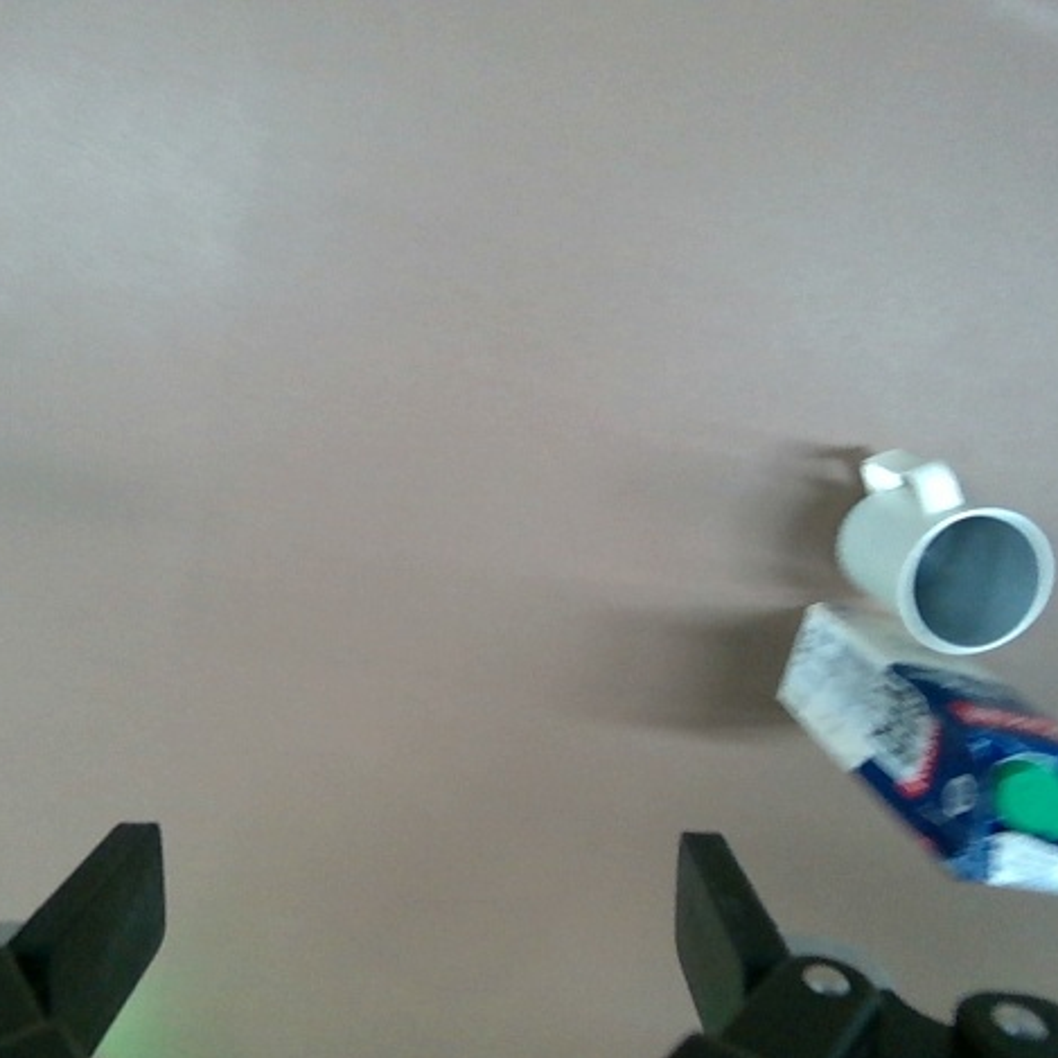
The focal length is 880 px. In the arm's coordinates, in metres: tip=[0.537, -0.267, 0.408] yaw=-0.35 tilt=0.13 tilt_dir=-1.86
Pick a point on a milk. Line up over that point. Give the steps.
Milk: at (955, 752)
Where the gripper would land: (454, 506)
Error right in the image ≈ 0.246 m
Error up in the image ≈ -0.099 m
Image right, in the arm's axes = (cos(yaw), sin(yaw)) = (cos(-0.35), sin(-0.35)) = (0.939, -0.343)
Image up, in the arm's axes = (-sin(yaw), cos(yaw)) = (0.343, 0.939)
Move = error right × image right + error up × image up = 0.246 × (0.939, -0.343) + (-0.099) × (0.343, 0.939) = (0.197, -0.177) m
Target = tip + move = (0.537, -0.267) + (0.197, -0.177) = (0.734, -0.444) m
Length of the move = √(0.197² + (-0.177)²) = 0.265 m
Lined up to begin with (within 0.02 m)? 0.265 ≥ 0.02, so no
